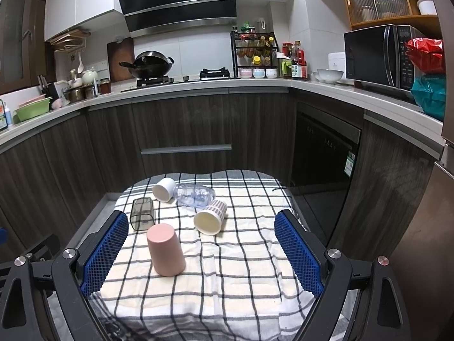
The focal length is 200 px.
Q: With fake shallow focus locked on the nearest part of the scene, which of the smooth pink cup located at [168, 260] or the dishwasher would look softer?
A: the dishwasher
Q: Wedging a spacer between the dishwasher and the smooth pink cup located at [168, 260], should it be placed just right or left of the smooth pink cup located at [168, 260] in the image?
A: right
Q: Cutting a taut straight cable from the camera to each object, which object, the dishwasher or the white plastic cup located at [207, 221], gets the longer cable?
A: the dishwasher
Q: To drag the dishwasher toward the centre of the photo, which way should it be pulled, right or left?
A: left
